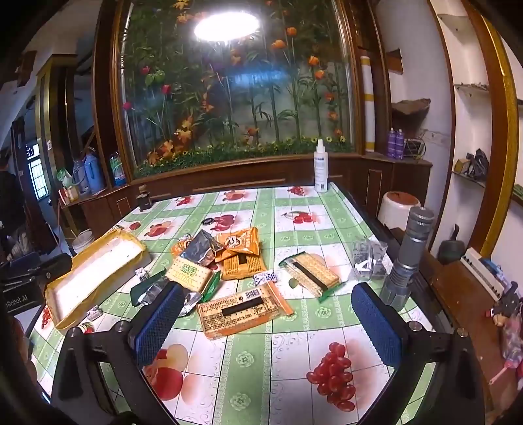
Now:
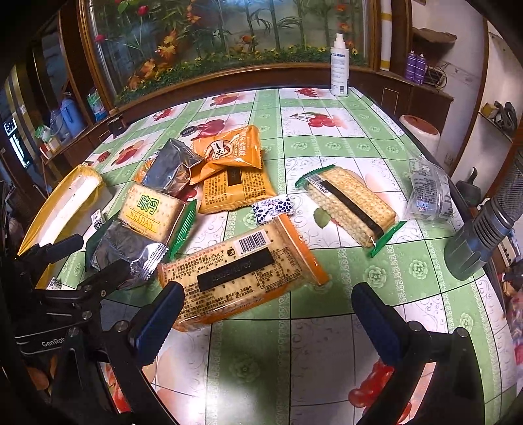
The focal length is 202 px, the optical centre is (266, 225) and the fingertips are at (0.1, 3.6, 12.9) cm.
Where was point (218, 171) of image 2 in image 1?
[232, 255]
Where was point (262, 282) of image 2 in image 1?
[257, 312]
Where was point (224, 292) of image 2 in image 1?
[236, 316]
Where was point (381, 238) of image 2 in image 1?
[326, 291]
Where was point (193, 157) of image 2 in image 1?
[217, 245]
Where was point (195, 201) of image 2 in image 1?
[219, 272]
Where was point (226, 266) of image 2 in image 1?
[238, 305]
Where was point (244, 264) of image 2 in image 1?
[247, 304]
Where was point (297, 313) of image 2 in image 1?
[276, 330]
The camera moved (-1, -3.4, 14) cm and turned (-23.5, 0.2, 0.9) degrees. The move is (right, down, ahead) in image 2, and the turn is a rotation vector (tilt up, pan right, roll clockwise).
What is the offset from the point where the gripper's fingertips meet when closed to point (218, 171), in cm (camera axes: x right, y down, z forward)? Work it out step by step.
In image 1: (232, 255)
Lens distortion: too large to triangulate
Depth by eye ≈ 21.9 cm
Right of the camera ≈ -5.5 cm
Down from the camera ≈ -6.1 cm
From the fingertips = (right, down, depth) − fingertips = (-5.5, -6.1, 21.9) − (0.1, 3.6, 12.9) = (-5.6, -9.7, 9.0) cm
Would closing now pinch that exact spot? no
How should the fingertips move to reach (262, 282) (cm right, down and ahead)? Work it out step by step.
In image 1: (257, 312)
Lens distortion: too large to triangulate
Depth by eye ≈ 13.7 cm
Right of the camera = (x − centre x) × depth ÷ focal length = (262 − 266) × 13.7 ÷ 202 = -0.3 cm
Down from the camera = (y − centre y) × depth ÷ focal length = (282 − 225) × 13.7 ÷ 202 = 3.9 cm
From the fingertips = (right, down, depth) − fingertips = (-0.3, 3.9, 13.7) − (0.1, 3.6, 12.9) = (-0.4, 0.3, 0.8) cm
Would closing now pinch that exact spot? maybe
